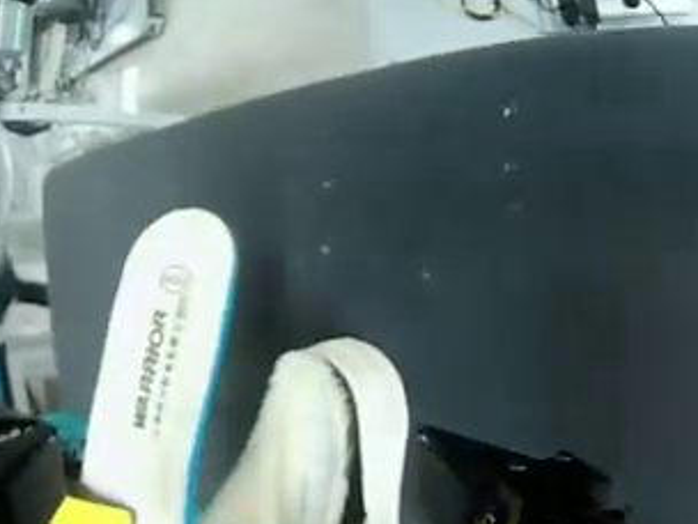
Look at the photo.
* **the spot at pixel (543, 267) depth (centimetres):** 23.4
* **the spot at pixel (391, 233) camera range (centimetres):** 28.5
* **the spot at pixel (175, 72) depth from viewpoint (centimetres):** 157.0
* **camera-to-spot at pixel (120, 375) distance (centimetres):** 19.0
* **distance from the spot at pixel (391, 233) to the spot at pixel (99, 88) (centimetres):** 214.2
